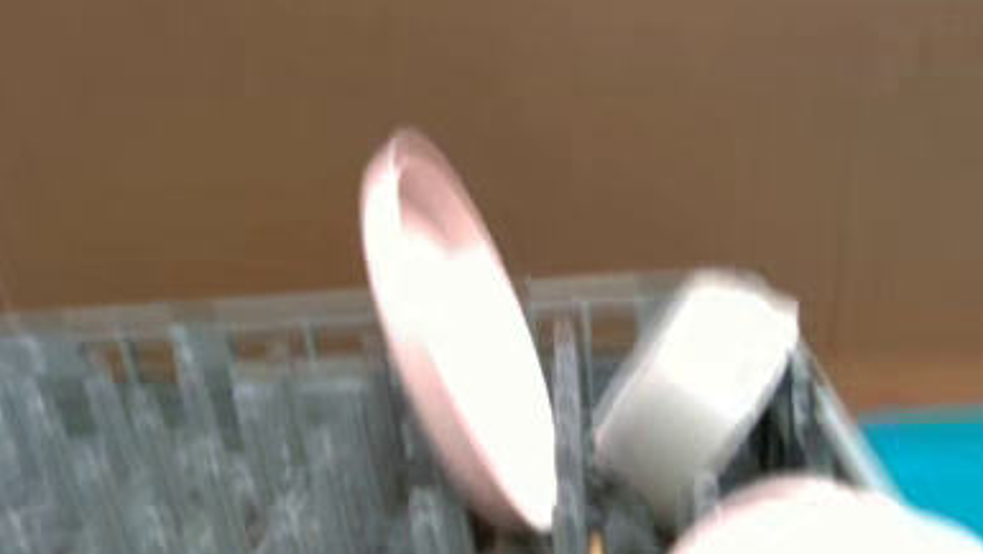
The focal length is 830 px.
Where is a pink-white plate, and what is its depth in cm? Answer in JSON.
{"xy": [445, 292], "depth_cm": 42.9}
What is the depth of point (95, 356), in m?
0.508
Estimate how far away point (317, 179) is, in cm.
57.4
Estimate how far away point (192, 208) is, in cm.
58.5
